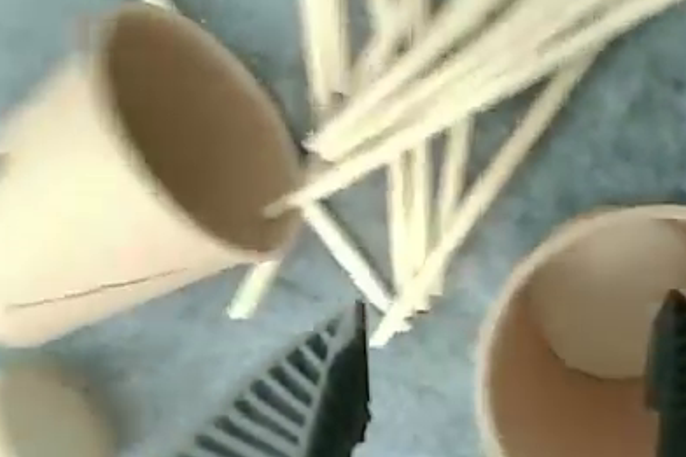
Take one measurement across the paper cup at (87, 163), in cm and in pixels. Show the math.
True size ≈ 6.0 cm
Edge pixels: (54, 74), (139, 304)
Size in pixels = sqrt((139 - 54)^2 + (304 - 74)^2) = 245 px
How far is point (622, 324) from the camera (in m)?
0.229
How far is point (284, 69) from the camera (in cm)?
22.9
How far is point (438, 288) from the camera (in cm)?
23.5
